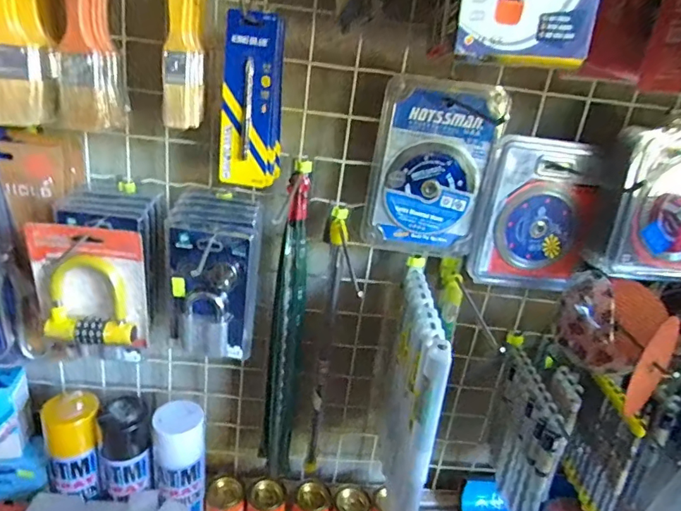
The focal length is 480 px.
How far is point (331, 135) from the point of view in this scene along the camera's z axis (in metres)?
0.577

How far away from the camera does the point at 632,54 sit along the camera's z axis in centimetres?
39.7

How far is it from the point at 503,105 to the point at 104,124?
40.9 centimetres

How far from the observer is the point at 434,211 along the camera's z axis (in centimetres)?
55.5

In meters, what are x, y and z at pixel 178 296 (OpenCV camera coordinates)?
(-0.167, 0.042, 0.495)

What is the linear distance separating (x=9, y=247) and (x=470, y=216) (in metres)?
0.513

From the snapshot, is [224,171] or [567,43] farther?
[224,171]

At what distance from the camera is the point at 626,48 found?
1.338 ft

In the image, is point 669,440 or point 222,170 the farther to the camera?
point 669,440

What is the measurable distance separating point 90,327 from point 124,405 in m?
0.186

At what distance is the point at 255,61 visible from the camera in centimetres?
46.2

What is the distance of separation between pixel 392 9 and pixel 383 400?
511 millimetres

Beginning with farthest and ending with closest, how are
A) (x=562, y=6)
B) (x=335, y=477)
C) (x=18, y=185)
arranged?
(x=335, y=477) → (x=18, y=185) → (x=562, y=6)

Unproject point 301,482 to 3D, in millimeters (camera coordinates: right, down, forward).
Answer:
(-59, 343, 725)

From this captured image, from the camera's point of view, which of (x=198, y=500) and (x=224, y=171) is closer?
(x=224, y=171)

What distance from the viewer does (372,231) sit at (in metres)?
0.568

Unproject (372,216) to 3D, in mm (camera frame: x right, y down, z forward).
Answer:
(38, -46, 562)

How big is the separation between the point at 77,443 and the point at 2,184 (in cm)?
33.0

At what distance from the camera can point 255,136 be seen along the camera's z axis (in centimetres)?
48.8

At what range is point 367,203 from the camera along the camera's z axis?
55.9 cm

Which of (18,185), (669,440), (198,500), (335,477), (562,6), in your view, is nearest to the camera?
(562,6)

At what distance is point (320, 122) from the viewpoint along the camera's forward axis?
1.860 feet

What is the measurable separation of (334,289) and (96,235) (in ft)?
0.896
